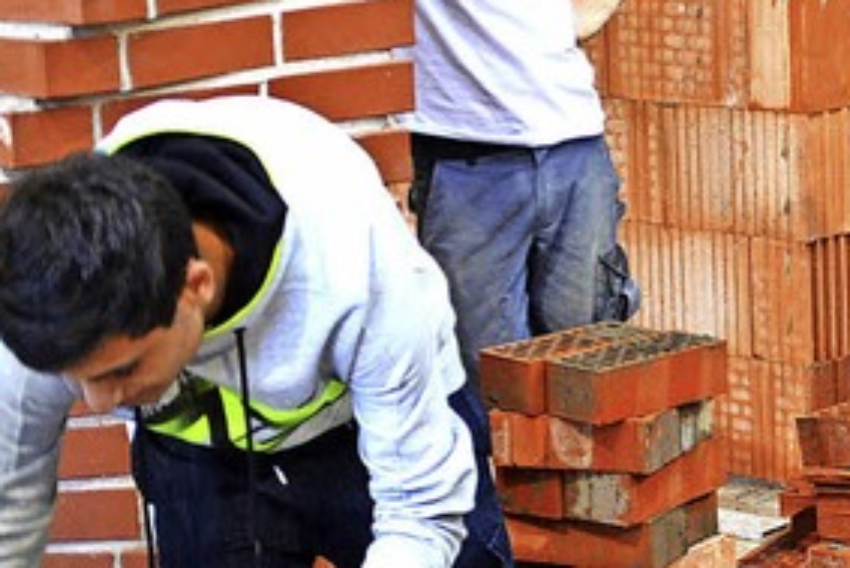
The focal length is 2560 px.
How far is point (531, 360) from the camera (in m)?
4.49
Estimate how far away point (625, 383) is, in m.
4.41
